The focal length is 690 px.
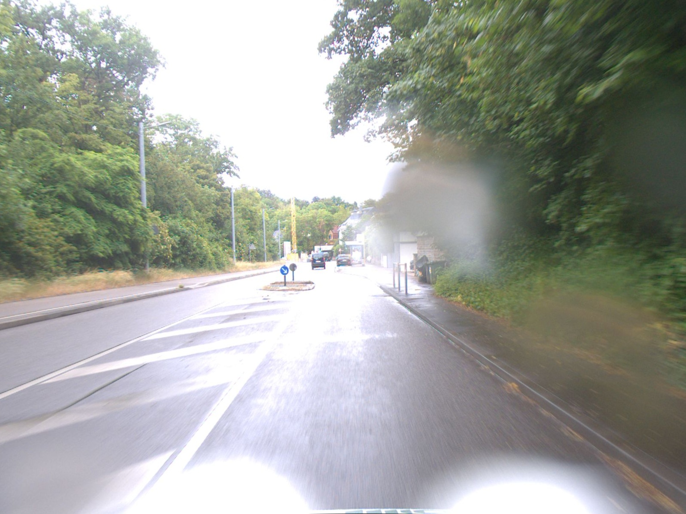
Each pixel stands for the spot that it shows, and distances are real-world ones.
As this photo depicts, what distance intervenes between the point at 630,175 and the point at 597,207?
0.68m

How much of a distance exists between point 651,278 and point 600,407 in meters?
3.61

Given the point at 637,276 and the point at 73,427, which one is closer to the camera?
the point at 73,427

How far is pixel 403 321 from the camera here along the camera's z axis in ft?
52.4

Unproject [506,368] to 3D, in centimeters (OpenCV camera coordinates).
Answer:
(209, 136, 878)

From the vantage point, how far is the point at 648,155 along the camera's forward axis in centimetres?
931

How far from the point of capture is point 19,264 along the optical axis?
84.7 feet

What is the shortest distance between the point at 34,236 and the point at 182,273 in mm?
19979

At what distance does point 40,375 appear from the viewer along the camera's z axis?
8945 millimetres

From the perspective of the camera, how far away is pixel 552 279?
40.3 feet

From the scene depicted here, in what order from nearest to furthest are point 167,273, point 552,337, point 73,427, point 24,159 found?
1. point 73,427
2. point 552,337
3. point 24,159
4. point 167,273

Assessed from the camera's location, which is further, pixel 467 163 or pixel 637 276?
pixel 467 163

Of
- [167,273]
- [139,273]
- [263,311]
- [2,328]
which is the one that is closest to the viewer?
[2,328]

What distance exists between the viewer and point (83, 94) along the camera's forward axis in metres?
47.7

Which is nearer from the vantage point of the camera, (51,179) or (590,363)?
(590,363)

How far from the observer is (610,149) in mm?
9569

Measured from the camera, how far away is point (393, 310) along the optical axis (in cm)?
1932

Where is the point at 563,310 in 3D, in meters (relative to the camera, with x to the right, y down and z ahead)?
(3.69, 0.86, 11.48)

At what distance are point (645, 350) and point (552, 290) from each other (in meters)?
5.31

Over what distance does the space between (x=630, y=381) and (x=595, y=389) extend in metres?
0.46

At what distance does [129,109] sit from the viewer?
4883cm

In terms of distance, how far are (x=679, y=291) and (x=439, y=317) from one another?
22.7ft

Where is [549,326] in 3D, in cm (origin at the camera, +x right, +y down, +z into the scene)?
(346, 111, 1154)
